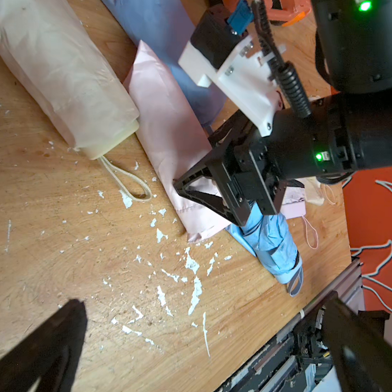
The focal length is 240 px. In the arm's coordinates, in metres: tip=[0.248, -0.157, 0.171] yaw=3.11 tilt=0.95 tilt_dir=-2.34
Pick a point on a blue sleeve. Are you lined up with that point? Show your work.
Blue sleeve: at (153, 21)
Where the gripper would land, going straight down: (79, 262)
Error right in the image ~ 0.035 m
Error up in the image ~ 0.209 m
Image right, in the arm's axes = (cos(yaw), sin(yaw)) = (cos(3.11), sin(3.11)) = (-1.000, 0.032)
Image up, in the arm's axes = (-sin(yaw), cos(yaw)) = (-0.032, -1.000)
Move = error right * image right + error up * image up = 0.035 * (-1.000, 0.032) + 0.209 * (-0.032, -1.000) = (-0.042, -0.208) m
Goal = tip + move = (0.248, -0.157) + (-0.042, -0.208) = (0.206, -0.365) m
Length of the move = sqrt((-0.042)**2 + (-0.208)**2) = 0.212 m
Lined up (within 0.02 m)? 0.212 >= 0.02, so no
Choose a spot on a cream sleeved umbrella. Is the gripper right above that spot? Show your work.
Cream sleeved umbrella: at (42, 52)
Where the gripper would land, going straight down: (79, 262)
Error right in the image ~ -0.049 m
Error up in the image ~ 0.136 m
Image right, in the arm's axes = (cos(yaw), sin(yaw)) = (cos(3.11), sin(3.11)) = (-1.000, 0.032)
Image up, in the arm's axes = (-sin(yaw), cos(yaw)) = (-0.032, -1.000)
Move = error right * image right + error up * image up = -0.049 * (-1.000, 0.032) + 0.136 * (-0.032, -1.000) = (0.045, -0.138) m
Goal = tip + move = (0.248, -0.157) + (0.045, -0.138) = (0.293, -0.295) m
Length of the move = sqrt(0.045**2 + (-0.138)**2) = 0.145 m
Lined up (within 0.02 m)? 0.145 >= 0.02, so no
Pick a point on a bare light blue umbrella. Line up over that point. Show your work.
Bare light blue umbrella: at (269, 241)
Where the gripper would land, going straight down: (79, 262)
Error right in the image ~ 0.219 m
Error up in the image ~ 0.007 m
Image right, in the arm's axes = (cos(yaw), sin(yaw)) = (cos(3.11), sin(3.11)) = (-1.000, 0.032)
Image up, in the arm's axes = (-sin(yaw), cos(yaw)) = (-0.032, -1.000)
Move = error right * image right + error up * image up = 0.219 * (-1.000, 0.032) + 0.007 * (-0.032, -1.000) = (-0.219, 0.000) m
Goal = tip + move = (0.248, -0.157) + (-0.219, 0.000) = (0.029, -0.157) m
Length of the move = sqrt((-0.219)**2 + 0.000**2) = 0.219 m
Already lined up (within 0.02 m)? 0.219 >= 0.02, so no
